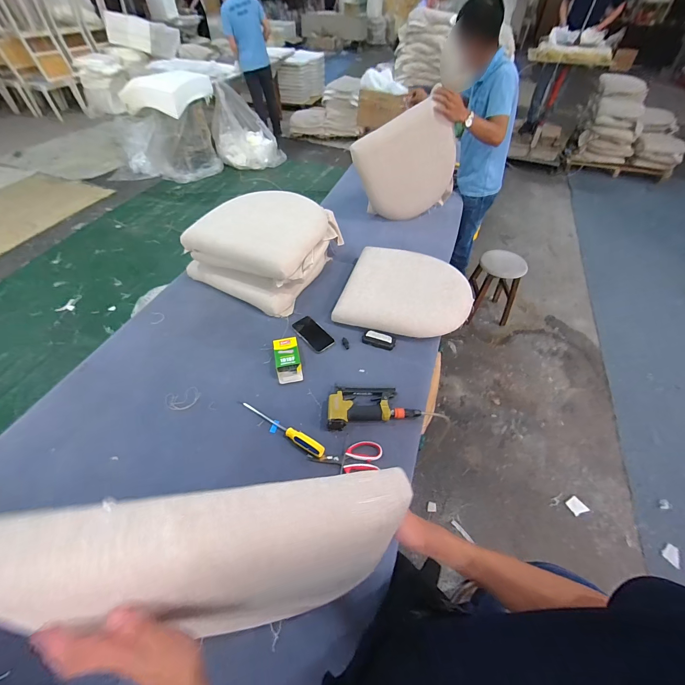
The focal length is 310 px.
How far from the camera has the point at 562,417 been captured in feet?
5.414

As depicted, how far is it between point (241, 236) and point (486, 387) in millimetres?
1551

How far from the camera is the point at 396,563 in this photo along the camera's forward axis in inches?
25.89

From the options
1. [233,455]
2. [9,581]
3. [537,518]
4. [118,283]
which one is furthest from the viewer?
[118,283]

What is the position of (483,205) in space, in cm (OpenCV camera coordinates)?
(86.3, -83.4, 187.6)

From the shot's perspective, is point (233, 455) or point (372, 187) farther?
point (372, 187)

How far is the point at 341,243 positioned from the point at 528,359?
1.330 m

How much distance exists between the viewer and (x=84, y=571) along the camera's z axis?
279mm

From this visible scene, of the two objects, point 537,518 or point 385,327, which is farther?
point 537,518

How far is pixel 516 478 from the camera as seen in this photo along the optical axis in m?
1.428

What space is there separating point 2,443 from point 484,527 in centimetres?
169.0

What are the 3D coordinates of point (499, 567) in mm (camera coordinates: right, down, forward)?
(196, 282, 386)

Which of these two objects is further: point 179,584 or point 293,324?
point 293,324

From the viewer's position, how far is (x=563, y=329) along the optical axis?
6.610 feet

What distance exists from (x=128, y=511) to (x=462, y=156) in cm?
217.3

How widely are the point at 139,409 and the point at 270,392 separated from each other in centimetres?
36.0

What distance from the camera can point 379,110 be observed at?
2070 mm

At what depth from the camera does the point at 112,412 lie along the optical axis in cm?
84.6

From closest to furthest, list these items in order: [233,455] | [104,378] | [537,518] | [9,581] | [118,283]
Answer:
[9,581], [233,455], [104,378], [537,518], [118,283]

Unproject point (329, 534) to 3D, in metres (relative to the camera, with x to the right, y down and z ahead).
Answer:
(-0.014, 0.204, 0.328)

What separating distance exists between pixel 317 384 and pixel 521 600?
26.20 inches

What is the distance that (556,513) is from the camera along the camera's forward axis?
134.2cm

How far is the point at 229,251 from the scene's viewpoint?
112.2 centimetres
